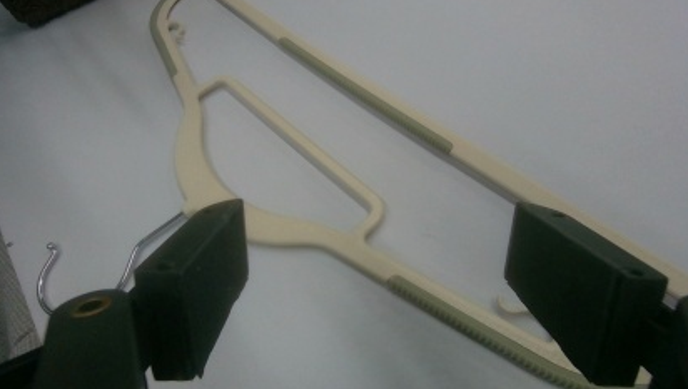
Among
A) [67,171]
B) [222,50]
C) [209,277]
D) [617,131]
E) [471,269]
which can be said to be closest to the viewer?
[209,277]

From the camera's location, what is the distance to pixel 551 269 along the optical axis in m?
0.08

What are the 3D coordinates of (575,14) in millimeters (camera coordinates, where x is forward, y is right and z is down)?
(246, 158, -123)

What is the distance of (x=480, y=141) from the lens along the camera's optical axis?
198 mm

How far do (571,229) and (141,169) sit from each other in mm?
215

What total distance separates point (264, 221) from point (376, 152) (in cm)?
7.1

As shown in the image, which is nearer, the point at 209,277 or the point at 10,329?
the point at 209,277

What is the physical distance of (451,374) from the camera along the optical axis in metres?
0.14

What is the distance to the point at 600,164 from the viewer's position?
18.3cm

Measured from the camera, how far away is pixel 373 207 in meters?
0.18

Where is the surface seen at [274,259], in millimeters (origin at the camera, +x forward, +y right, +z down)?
(173, -33, 31)

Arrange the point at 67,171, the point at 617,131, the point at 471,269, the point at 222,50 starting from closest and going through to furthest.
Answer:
the point at 471,269
the point at 617,131
the point at 67,171
the point at 222,50

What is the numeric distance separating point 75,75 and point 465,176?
27.9cm

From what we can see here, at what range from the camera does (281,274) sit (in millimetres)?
169

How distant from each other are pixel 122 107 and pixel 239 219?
0.659 ft

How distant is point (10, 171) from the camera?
8.70 inches

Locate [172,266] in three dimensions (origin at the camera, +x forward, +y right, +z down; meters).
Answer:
(0.066, -0.031, 0.013)

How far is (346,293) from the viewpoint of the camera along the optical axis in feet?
0.53

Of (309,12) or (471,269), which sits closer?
(471,269)

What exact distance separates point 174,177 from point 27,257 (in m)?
0.08

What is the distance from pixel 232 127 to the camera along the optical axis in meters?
0.22

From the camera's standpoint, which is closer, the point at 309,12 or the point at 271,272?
the point at 271,272

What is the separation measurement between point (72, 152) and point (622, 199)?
306 mm
